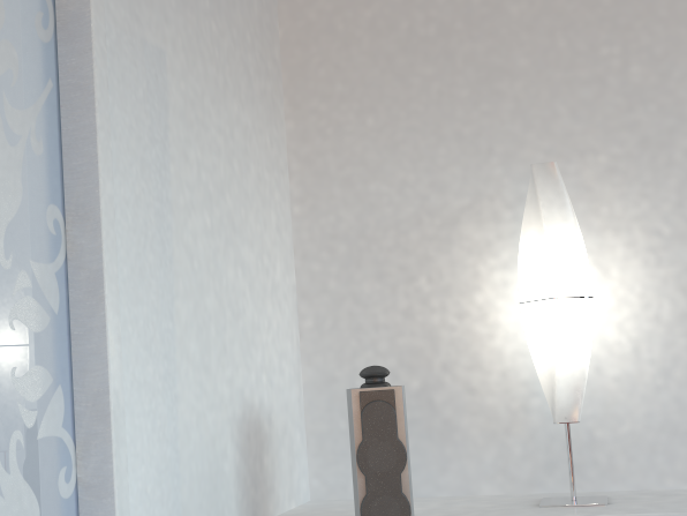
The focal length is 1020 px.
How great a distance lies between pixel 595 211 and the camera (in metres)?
4.09

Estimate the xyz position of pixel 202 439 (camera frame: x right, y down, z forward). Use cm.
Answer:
(-45, 57, 321)

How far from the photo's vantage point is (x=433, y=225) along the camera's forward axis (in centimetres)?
425

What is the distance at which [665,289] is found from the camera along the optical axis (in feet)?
13.1

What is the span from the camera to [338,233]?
4347 millimetres

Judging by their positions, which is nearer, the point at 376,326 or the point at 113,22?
the point at 113,22

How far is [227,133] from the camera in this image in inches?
147

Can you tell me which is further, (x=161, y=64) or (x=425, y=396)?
(x=425, y=396)

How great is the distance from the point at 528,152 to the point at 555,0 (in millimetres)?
625

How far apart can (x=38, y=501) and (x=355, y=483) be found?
3.96ft

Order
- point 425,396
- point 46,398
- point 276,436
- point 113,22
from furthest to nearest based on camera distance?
point 425,396
point 276,436
point 113,22
point 46,398

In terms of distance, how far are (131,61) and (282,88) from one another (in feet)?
5.05

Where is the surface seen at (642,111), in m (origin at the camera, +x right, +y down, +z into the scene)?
(1.17, -0.57, 4.09)

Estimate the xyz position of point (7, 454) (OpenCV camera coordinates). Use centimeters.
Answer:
(-78, 45, 231)

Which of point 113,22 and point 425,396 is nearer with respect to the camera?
point 113,22

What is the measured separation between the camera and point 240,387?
3.59 metres

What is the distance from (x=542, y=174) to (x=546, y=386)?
77 cm

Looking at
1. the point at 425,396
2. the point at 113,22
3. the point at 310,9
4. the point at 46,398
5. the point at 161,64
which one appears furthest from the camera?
the point at 310,9

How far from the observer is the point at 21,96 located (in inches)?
100.0

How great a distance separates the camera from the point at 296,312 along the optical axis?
14.3 feet

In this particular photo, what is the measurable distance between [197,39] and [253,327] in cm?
105

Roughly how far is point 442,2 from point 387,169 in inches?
28.6

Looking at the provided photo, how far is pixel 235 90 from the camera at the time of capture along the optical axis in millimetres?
3862
